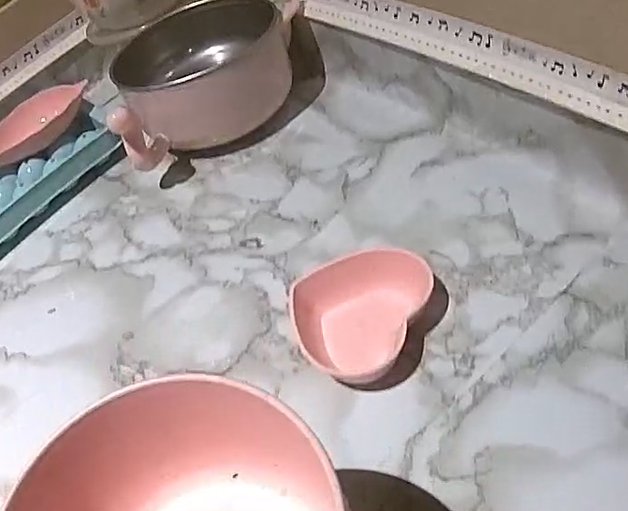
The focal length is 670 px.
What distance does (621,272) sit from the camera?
323 mm

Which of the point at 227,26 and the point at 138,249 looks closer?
the point at 138,249

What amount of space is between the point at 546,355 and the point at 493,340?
0.027 metres

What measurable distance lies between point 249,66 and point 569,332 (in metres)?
0.259

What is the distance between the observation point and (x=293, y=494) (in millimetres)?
186

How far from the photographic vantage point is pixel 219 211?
1.408 ft

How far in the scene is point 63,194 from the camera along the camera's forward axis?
49.0 centimetres

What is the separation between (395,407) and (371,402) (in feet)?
0.040

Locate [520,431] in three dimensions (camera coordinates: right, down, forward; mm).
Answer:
(91, 75, 279)

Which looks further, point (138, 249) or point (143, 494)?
point (138, 249)

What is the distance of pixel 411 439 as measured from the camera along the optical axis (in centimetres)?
29.0

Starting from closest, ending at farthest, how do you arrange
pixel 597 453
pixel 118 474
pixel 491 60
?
pixel 118 474, pixel 597 453, pixel 491 60

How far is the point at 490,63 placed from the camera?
37.5cm

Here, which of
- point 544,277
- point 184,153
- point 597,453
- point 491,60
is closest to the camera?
point 597,453

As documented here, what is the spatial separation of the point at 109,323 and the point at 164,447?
0.210m

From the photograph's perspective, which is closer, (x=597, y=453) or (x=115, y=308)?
(x=597, y=453)

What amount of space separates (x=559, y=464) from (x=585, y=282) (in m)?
0.102

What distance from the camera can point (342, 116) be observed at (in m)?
0.467

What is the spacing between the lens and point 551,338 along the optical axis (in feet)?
1.009

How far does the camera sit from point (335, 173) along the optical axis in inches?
16.77

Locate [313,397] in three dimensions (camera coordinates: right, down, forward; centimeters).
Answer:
(-0.1, 6.7, 31.9)

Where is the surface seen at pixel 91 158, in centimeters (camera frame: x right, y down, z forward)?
(-16.5, -7.7, 48.7)
